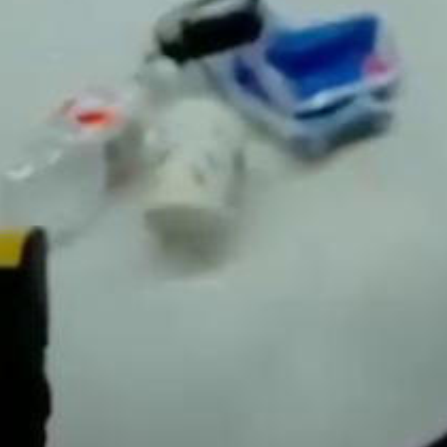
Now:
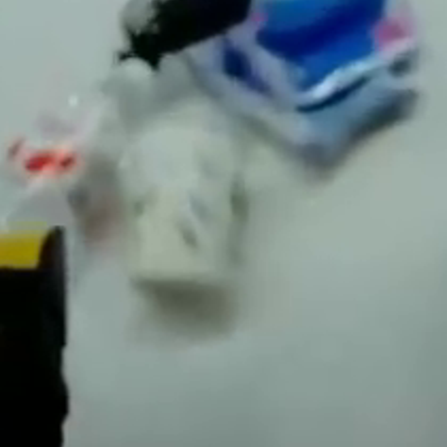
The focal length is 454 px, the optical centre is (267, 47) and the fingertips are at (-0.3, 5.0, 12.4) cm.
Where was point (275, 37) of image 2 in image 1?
[280, 57]
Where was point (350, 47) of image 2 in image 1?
[342, 73]
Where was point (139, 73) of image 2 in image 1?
[168, 69]
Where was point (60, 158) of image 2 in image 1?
[106, 117]
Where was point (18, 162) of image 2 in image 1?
[70, 116]
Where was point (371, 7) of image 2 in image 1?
[363, 43]
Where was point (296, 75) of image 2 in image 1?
[294, 89]
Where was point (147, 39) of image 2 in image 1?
[176, 47]
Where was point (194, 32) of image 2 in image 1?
[213, 46]
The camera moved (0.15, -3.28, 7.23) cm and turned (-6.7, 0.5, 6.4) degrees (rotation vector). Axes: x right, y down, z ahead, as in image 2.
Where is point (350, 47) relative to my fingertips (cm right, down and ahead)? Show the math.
In image 1: (342, 73)
Lens distortion: small
With the camera's turn undone = (342, 73) rotated by (6.7, -0.5, -6.4) degrees = (337, 12)
Disparity in y = 12 - 47 = -35 px
Pixels from centre = 12 - 47 = -35 px
Depth = (focal length × move down - pixels from centre × move ahead) / disparity = (454 × (-3.28) - (-35) × 7.23) / (-35) = (-1489.12 - (-253.05)) / (-35) = -1236.07 / (-35) = 35.3 cm
Right of the camera = (x - centre x) × depth / focal length = (350 - 267) × 35.3 / 454 = 6.5 cm
Down from the camera = (y - centre y) × depth / focal length = (47 - 47) × 35.3 / 454 = 0.0 cm
From the fingertips = (right, down, depth) - fingertips = (6.5, 0.0, 35.3) - (-0.3, 5.0, 12.4) = (6.8, -5.0, 22.9) cm
Would closing now pinch that exact spot? no
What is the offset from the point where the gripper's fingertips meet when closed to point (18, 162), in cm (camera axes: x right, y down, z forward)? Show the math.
In image 1: (70, 116)
Lens distortion: too large to triangulate
Depth by eye ≈ 20.3 cm
Right of the camera ≈ -12.8 cm
Down from the camera ≈ 5.9 cm
From the fingertips = (right, down, depth) - fingertips = (-12.8, 5.9, 20.3) - (-0.3, 5.0, 12.4) = (-12.5, 0.9, 7.9) cm
Would closing now pinch that exact spot? no
